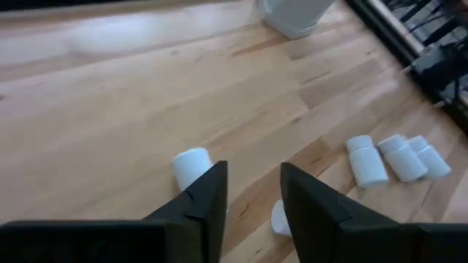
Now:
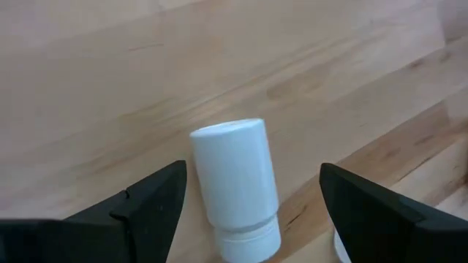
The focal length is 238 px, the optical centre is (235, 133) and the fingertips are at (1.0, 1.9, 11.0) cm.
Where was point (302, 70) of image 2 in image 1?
[229, 130]
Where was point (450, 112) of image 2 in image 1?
[328, 142]
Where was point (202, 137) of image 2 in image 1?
[178, 157]
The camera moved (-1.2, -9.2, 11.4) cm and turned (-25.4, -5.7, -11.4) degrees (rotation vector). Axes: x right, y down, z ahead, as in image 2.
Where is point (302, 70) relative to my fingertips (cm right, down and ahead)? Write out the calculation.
Same point in image 1: (229, 130)
Lens distortion: small
With the camera's turn undone = (229, 130) rotated by (25.4, 5.7, 11.4) degrees = (266, 18)
Shift in y = 18 - 70 = -52 px
Pixels from centre = 18 - 133 = -115 px
Depth = (focal length * move down - pixels from centre * move ahead) / shift = (238 * (-9.2) - (-115) * 11.4) / (-52) = (-2189.6 - (-1311)) / (-52) = -878.6 / (-52) = 16.9 cm
Right of the camera = (x - centre x) * depth / focal length = (302 - 235) * 16.9 / 238 = 4.8 cm
Down from the camera = (y - centre y) * depth / focal length = (70 - 133) * 16.9 / 238 = -4.5 cm
From the fingertips = (right, down, depth) - fingertips = (4.8, -4.5, 16.9) - (1.0, 1.9, 11.0) = (3.8, -6.4, 5.9) cm
Between the fingers? no
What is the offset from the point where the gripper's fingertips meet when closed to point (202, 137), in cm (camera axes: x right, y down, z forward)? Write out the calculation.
Same point in image 1: (178, 157)
Lens distortion: small
With the camera's turn undone = (178, 157) rotated by (25.4, 5.7, 11.4) degrees = (207, 39)
Shift in y = 39 - 137 = -98 px
Pixels from centre = 39 - 133 = -94 px
Depth = (focal length * move down - pixels from centre * move ahead) / shift = (238 * (-9.2) - (-94) * 11.4) / (-98) = (-2189.6 - (-1071.6)) / (-98) = -1118 / (-98) = 11.4 cm
Right of the camera = (x - centre x) * depth / focal length = (202 - 235) * 11.4 / 238 = -1.6 cm
Down from the camera = (y - centre y) * depth / focal length = (137 - 133) * 11.4 / 238 = 0.2 cm
From the fingertips = (right, down, depth) - fingertips = (-1.6, 0.2, 11.4) - (1.0, 1.9, 11.0) = (-2.6, -1.7, 0.4) cm
Between the fingers? maybe
